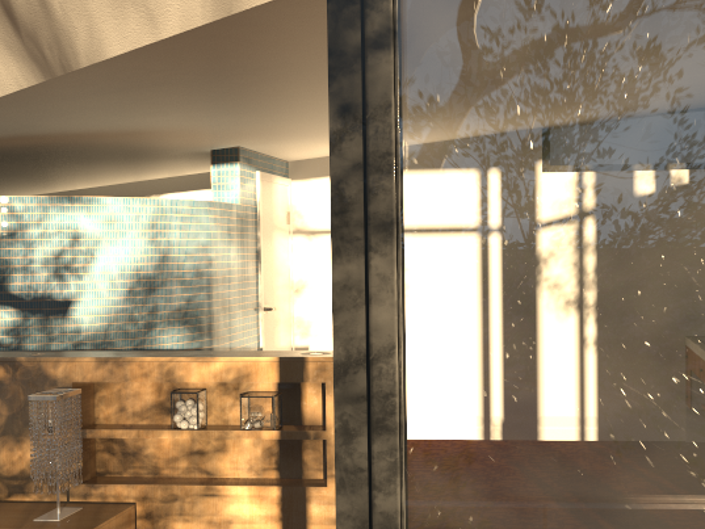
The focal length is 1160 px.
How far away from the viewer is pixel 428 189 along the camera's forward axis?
1942 mm

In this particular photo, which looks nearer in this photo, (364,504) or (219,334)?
(364,504)

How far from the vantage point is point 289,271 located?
8.76 meters

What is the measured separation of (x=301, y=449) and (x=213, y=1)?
2.18m

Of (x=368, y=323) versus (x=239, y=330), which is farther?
(x=239, y=330)

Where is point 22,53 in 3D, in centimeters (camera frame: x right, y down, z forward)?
(-120, -77, 438)

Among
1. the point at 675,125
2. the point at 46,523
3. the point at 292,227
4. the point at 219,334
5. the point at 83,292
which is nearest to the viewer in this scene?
the point at 675,125

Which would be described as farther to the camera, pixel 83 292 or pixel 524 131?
pixel 83 292

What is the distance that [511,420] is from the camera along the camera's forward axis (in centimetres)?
192

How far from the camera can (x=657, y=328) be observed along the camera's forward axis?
1.87 metres

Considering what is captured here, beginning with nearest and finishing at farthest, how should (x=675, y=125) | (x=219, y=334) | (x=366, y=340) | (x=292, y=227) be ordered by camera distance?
(x=675, y=125) < (x=366, y=340) < (x=219, y=334) < (x=292, y=227)

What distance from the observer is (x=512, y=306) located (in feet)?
6.29

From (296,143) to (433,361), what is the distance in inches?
232

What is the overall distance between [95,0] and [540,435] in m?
2.50

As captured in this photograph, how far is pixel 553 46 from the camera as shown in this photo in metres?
1.90

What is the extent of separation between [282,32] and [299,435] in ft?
5.62

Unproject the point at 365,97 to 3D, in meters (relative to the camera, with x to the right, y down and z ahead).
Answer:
(0.02, -0.28, 1.95)

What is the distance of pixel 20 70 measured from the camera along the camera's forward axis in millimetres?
4585

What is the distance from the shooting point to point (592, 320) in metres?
1.89

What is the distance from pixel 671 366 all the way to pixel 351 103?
0.70m

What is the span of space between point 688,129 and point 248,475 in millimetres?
3719

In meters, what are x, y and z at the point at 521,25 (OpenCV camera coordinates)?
(0.28, -0.39, 1.91)

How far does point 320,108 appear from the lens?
247 inches
